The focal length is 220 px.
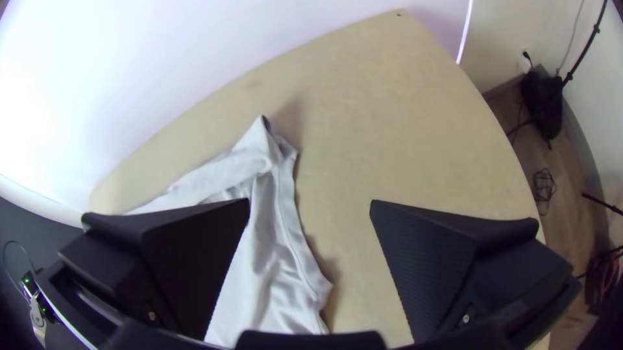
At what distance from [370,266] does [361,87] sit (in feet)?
0.748

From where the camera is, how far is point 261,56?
0.413 meters

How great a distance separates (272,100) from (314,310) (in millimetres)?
300

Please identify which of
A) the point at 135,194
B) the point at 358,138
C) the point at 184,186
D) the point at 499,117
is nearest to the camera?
the point at 358,138

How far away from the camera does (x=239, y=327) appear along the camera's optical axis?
8.98 inches

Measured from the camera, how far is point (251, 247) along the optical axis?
0.884 ft

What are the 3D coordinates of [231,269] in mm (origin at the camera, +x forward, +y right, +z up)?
(267, -111, -172)

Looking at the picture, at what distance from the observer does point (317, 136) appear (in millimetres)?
292

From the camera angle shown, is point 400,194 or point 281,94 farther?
point 281,94

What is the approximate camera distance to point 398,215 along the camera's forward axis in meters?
0.085

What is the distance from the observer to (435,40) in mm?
281

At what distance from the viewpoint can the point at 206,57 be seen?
0.372 meters

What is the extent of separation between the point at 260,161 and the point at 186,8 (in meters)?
0.283

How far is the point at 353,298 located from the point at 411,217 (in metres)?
0.195

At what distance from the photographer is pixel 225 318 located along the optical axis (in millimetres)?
239

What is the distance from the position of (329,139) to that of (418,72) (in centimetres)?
15.6

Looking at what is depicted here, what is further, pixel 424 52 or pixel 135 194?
pixel 135 194

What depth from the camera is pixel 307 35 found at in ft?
1.308

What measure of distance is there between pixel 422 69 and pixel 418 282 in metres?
0.287

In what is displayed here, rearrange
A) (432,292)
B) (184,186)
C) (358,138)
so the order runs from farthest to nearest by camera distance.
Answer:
1. (184,186)
2. (358,138)
3. (432,292)

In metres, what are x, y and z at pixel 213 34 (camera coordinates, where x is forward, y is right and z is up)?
(0.335, -0.174, 0.204)

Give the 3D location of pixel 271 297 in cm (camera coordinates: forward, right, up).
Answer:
(23.4, -4.9, -19.0)

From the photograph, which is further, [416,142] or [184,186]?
[184,186]
